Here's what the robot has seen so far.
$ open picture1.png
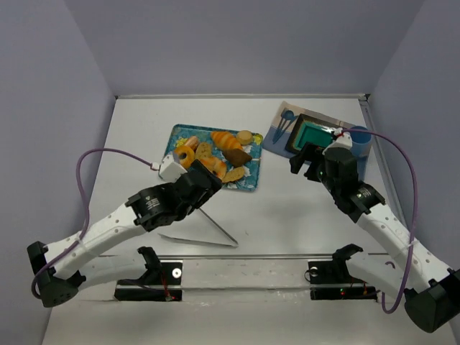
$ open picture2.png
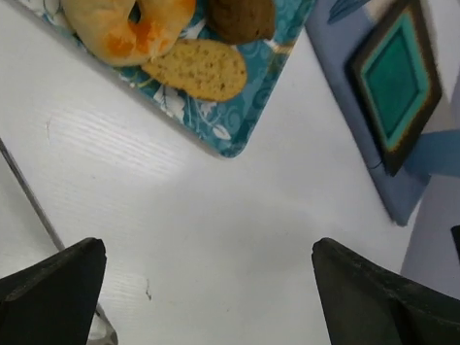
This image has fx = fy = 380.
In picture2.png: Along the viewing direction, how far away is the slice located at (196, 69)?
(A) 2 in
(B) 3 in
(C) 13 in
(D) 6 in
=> (C) 13 in
